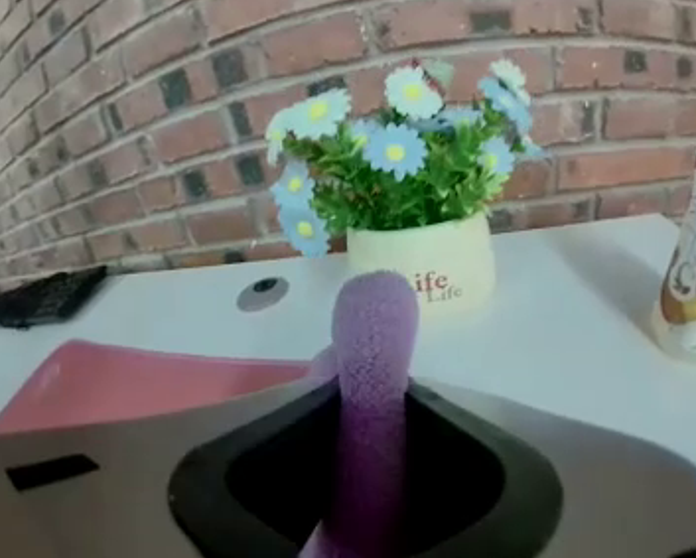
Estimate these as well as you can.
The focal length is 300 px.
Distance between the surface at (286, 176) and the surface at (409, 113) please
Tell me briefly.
Looks like 8.8 cm.
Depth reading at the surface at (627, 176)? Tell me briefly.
Depth: 26.5 cm.
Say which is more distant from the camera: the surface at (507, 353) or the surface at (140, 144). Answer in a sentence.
My answer is the surface at (140, 144).
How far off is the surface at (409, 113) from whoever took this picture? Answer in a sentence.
The surface at (409, 113) sits about 15.1 cm away.
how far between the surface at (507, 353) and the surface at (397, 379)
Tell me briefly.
Estimated: 13.0 cm.
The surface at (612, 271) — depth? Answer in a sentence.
The camera is 21.1 cm from the surface at (612, 271).
